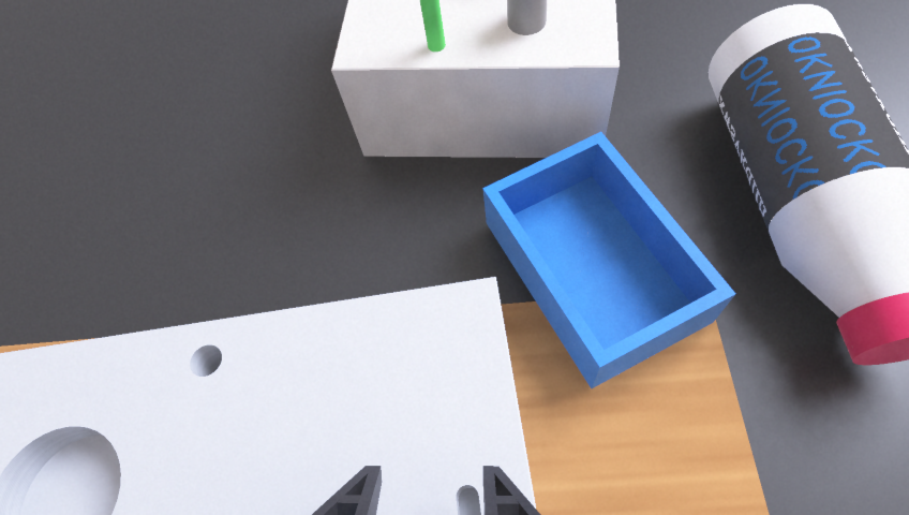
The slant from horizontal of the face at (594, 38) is 0°.
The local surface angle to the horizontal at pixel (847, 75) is 15°.
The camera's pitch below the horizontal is 62°.
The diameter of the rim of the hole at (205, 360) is 0.4 inches.
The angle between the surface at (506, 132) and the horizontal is 90°.
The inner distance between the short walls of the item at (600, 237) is 2.7 inches.
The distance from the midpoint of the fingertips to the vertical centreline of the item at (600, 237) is 3.8 inches.
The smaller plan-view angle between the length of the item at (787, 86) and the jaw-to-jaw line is 85°.
